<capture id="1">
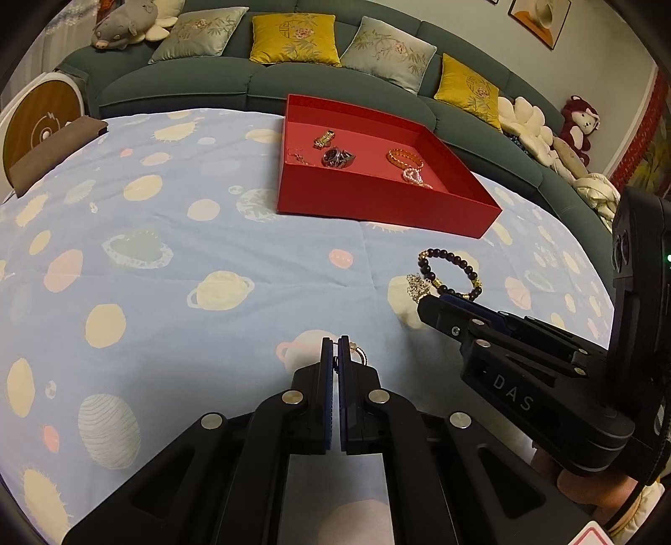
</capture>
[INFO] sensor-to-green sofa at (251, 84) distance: 0.666 meters
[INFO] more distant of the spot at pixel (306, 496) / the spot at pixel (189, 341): The spot at pixel (189, 341)
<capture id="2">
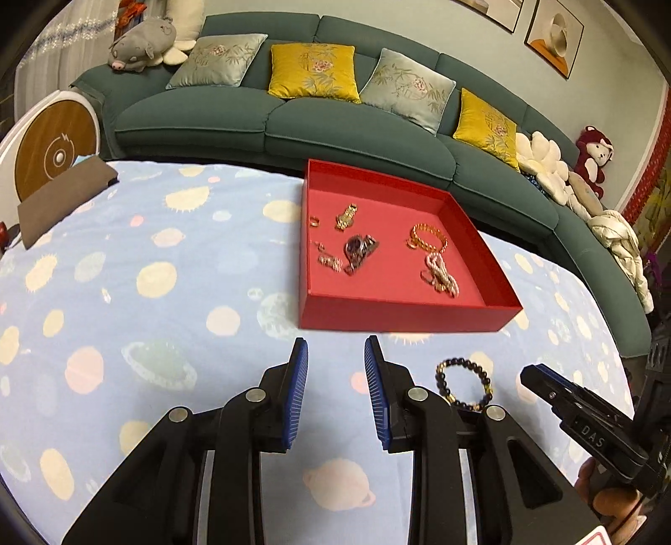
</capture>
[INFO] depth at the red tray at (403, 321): 0.221 meters
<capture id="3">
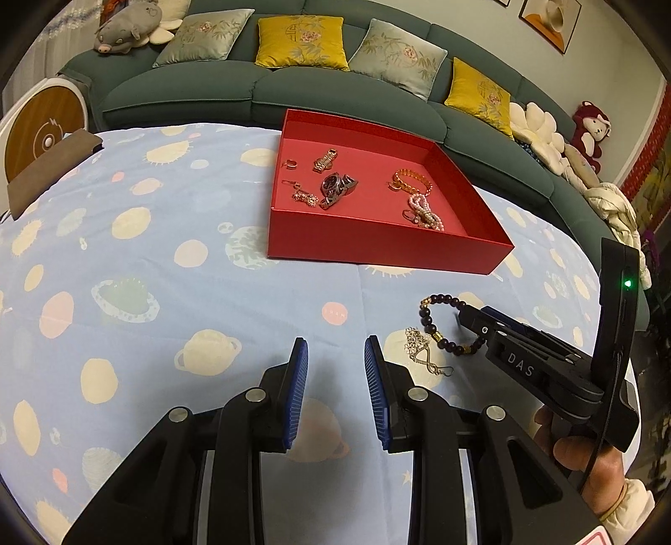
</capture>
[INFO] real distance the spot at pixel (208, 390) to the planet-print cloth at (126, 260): 0.134 meters
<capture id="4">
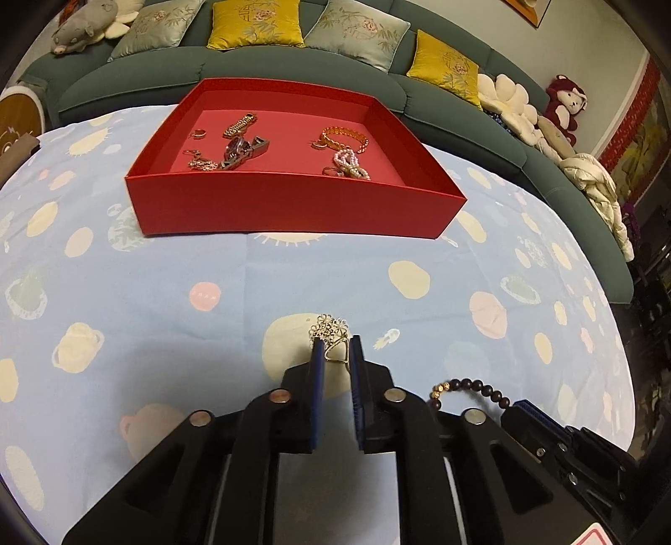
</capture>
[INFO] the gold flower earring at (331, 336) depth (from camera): 0.142 meters
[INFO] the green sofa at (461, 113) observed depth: 0.787 meters
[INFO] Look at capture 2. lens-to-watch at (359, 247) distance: 0.279 meters
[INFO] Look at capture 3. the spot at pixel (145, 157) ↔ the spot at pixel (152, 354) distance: 0.277 meters
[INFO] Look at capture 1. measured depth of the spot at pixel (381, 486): 0.110 meters
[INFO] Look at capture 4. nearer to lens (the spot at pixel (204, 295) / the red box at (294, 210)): The spot at pixel (204, 295)
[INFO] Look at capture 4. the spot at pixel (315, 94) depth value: 0.282 meters
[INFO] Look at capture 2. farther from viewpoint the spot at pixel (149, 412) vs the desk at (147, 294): The desk at (147, 294)
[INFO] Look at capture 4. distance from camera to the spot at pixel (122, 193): 0.155 meters
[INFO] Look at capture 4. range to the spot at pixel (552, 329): 0.208 meters
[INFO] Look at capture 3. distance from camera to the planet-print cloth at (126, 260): 0.166 meters
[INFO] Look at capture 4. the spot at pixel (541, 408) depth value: 0.150 meters
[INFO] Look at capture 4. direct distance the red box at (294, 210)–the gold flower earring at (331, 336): 0.081 meters
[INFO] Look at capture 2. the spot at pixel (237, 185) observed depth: 0.335 meters
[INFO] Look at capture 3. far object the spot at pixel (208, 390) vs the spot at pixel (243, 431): The spot at pixel (208, 390)
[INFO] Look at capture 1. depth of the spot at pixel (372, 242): 0.224 meters
